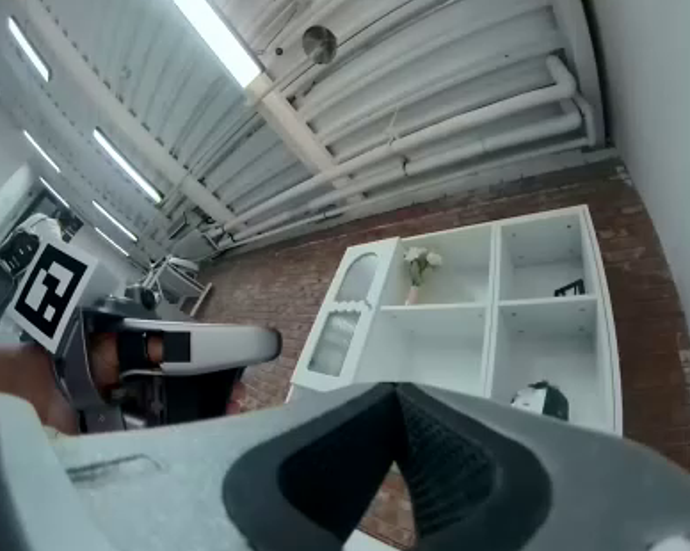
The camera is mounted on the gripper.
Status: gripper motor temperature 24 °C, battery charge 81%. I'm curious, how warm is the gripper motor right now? The gripper motor is at 24 °C.
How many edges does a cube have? A cube has 12 edges.
Can you tell how much farther the camera is from the spot at [495, 244] than from the spot at [584, 310]? Report lengths in mm. 131 millimeters.
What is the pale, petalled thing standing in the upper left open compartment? White flowers in a vase
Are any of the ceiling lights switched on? Yes, several long ceiling lights are glowing.
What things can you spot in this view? I can see a shelving unit, flowers in a vase, a brick wall, ceiling pipes, lights, a square black-and-white marker and gripper jaws.
